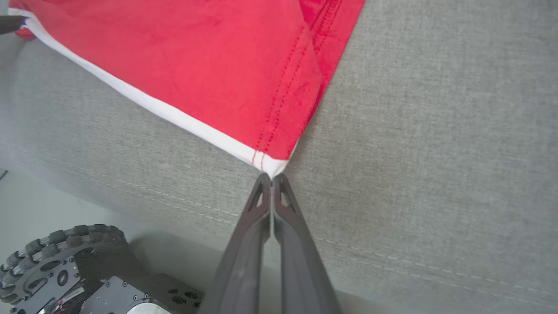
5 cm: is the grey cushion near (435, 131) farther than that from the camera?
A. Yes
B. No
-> A. Yes
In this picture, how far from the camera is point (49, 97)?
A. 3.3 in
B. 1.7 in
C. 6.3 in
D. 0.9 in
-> C. 6.3 in
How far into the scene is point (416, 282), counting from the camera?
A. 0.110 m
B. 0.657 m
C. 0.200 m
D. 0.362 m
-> A. 0.110 m
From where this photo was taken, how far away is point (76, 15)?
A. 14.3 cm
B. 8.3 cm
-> A. 14.3 cm
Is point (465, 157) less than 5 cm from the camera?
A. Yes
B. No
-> B. No
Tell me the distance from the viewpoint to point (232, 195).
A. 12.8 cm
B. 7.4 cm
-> A. 12.8 cm
